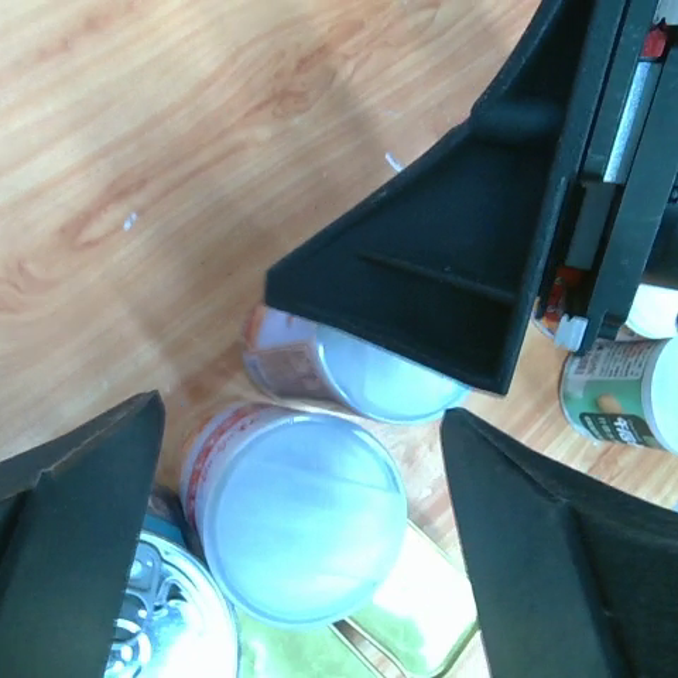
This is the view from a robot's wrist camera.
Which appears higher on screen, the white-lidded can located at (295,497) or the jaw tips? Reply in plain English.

In the shot, the jaw tips appear higher than the white-lidded can located at (295,497).

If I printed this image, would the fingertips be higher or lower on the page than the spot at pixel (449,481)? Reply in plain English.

The fingertips are higher in the image.

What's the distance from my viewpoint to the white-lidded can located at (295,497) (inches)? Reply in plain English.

Approximately 7 in.

